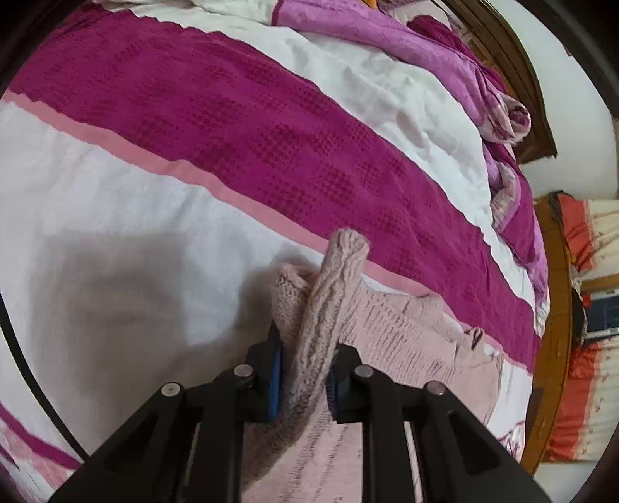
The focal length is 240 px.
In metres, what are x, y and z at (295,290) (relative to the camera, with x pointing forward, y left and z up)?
(0.109, 0.002, -0.012)

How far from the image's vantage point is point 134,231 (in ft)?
0.346

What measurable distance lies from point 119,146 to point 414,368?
28.2cm

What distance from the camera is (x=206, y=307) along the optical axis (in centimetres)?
11.8

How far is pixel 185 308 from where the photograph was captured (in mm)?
112

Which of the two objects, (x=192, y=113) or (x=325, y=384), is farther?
(x=192, y=113)

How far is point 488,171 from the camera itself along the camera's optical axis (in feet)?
1.242

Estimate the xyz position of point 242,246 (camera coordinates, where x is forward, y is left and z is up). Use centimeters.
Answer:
(13.5, 3.3, 1.0)

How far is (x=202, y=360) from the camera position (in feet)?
0.368

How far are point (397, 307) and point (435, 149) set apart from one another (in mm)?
255

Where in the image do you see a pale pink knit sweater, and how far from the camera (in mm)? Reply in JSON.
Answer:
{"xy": [406, 341], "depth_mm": 174}

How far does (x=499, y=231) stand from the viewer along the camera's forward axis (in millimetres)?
388

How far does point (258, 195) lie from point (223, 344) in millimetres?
92

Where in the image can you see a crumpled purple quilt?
(495,96)

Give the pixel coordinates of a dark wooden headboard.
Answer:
[513, 65]

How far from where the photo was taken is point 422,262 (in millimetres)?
211

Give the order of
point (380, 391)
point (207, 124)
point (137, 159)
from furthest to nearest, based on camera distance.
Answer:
point (207, 124), point (137, 159), point (380, 391)

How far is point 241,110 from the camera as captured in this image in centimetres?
14.4

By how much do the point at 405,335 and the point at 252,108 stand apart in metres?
0.216

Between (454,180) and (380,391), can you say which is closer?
(380,391)
